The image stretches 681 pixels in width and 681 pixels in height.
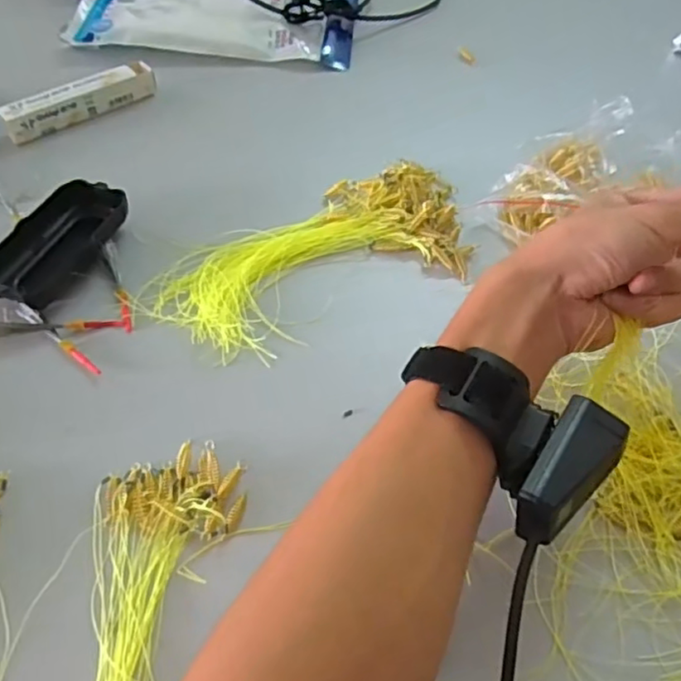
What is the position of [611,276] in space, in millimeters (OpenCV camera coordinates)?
(134, -31, 301)

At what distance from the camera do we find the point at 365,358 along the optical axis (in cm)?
39.2

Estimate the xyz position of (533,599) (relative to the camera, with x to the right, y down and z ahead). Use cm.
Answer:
(9.6, 12.8, 29.7)

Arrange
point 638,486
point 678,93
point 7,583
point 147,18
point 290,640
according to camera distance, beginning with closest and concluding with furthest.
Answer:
point 290,640
point 7,583
point 638,486
point 147,18
point 678,93

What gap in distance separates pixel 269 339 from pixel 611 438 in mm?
212

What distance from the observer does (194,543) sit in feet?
1.02

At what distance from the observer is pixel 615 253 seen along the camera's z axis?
29.8cm

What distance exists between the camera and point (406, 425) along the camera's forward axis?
10.35 inches

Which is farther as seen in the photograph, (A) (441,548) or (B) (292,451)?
(B) (292,451)

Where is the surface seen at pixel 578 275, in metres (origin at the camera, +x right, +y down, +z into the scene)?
(0.118, -0.032, 0.304)

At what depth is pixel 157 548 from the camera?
0.31m

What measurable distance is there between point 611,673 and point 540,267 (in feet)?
0.64

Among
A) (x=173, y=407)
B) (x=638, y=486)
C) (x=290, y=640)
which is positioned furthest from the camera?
(x=173, y=407)

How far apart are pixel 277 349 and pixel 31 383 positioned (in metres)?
0.15

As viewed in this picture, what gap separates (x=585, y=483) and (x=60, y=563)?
0.25 meters

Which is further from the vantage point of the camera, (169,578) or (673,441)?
(673,441)

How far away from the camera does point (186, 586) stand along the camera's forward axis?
0.30 m

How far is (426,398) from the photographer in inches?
10.71

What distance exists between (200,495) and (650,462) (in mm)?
244

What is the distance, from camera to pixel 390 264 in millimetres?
446

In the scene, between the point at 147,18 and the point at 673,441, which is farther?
the point at 147,18

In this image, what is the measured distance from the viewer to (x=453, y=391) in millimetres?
272

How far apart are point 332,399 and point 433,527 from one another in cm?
14.1
